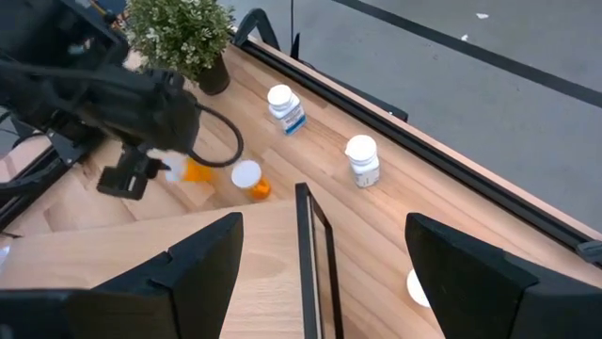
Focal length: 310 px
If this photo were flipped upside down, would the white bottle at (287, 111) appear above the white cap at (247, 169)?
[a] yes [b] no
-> [b]
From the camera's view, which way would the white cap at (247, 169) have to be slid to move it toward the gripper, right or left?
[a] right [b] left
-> [a]
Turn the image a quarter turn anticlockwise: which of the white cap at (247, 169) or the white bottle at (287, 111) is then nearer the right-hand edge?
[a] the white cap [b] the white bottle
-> [a]
